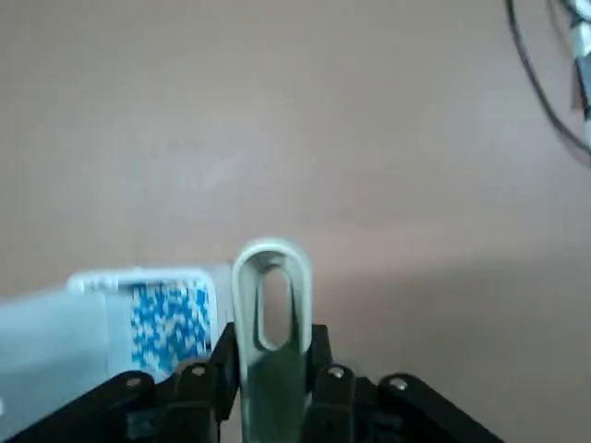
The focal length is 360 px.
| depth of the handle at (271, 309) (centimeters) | 45.7 |
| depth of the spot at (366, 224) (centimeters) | 45.3 |
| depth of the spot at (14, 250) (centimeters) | 46.7 |
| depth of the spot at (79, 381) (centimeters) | 33.8 |
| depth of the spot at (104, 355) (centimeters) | 38.4 |
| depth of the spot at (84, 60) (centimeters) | 45.9 |
